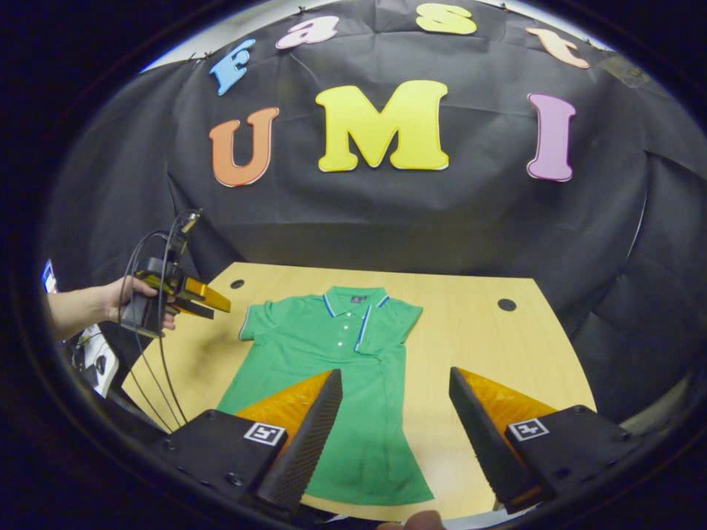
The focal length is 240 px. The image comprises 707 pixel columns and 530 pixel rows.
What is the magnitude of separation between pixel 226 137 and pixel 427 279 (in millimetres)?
881

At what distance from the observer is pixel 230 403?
0.341 meters

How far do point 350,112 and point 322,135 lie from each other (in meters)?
0.108

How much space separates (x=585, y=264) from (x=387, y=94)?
85.3 cm

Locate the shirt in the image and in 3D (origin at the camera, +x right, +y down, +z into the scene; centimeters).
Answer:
[360, 405], at (0.3, 27.1, 34.0)

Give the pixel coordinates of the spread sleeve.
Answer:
(253, 324)

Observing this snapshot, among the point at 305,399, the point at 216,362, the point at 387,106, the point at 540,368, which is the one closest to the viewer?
the point at 305,399

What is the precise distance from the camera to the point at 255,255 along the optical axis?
0.866 m

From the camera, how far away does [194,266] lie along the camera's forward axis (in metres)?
0.857

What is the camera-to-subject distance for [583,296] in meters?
0.538

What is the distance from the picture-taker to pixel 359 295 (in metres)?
0.644

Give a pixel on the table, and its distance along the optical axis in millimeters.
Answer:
(504, 346), 402 millimeters

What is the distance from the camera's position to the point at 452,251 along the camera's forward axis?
0.653m

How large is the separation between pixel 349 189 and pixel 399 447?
68.1 centimetres

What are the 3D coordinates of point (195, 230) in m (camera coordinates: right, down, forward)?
(-0.710, -0.173, 0.871)

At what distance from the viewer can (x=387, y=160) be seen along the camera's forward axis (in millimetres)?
569

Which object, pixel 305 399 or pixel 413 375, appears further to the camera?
pixel 413 375

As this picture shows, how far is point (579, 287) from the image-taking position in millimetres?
538

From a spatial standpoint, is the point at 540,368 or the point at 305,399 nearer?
the point at 305,399

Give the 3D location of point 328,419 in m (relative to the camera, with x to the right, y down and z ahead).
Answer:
(-0.017, 0.096, 0.105)
